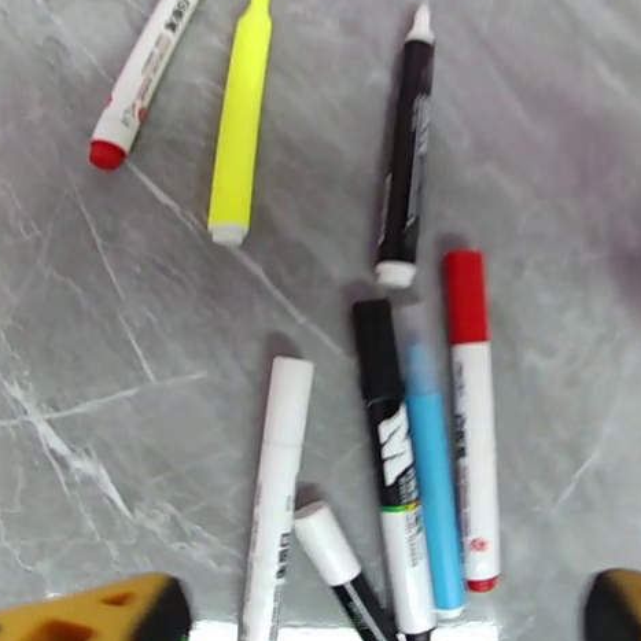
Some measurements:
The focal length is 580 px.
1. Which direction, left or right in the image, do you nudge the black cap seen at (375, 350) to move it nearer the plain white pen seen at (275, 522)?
left
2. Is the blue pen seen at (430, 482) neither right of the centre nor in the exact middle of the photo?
no
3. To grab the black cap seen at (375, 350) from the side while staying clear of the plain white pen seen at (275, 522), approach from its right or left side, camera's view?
right
